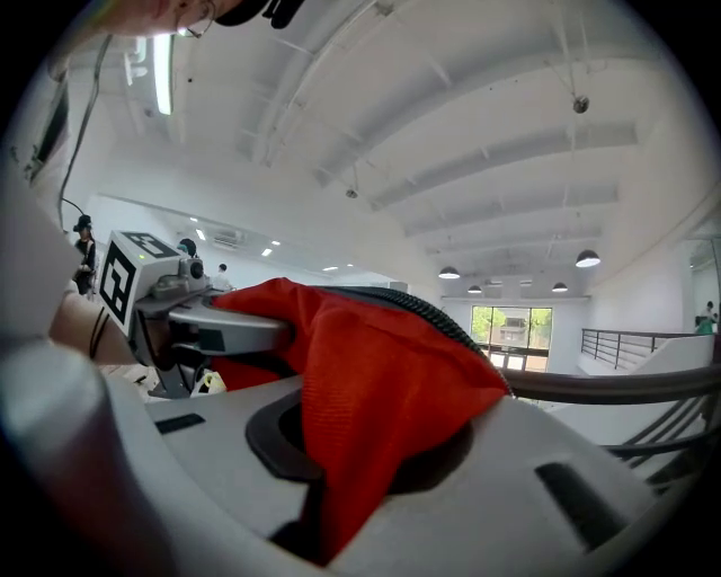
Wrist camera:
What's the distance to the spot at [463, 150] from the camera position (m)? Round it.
Roughly 2.12 metres from the viewpoint.
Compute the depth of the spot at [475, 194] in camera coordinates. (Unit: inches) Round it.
The camera is 118 inches from the spot at [475, 194].
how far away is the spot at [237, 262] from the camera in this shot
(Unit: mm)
Roughly 6165 millimetres.
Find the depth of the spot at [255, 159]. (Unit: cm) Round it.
Around 227 centimetres.
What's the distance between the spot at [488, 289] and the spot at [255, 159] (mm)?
approx 7919 millimetres
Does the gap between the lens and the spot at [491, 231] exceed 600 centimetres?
no
